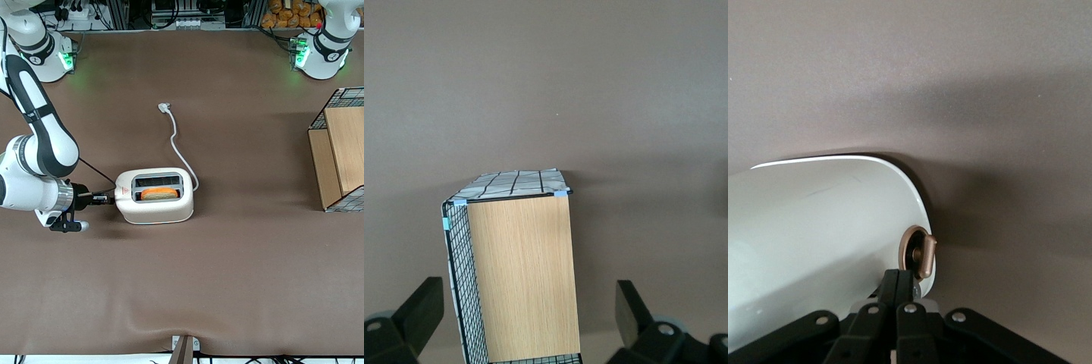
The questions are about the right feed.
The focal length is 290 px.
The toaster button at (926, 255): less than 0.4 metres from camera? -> Yes
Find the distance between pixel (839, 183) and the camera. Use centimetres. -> 18.9 centimetres
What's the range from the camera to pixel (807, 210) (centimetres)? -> 16.0 centimetres
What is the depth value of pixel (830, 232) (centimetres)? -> 15.6 centimetres
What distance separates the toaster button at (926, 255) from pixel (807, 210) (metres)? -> 0.084 metres
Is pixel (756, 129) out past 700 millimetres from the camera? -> No
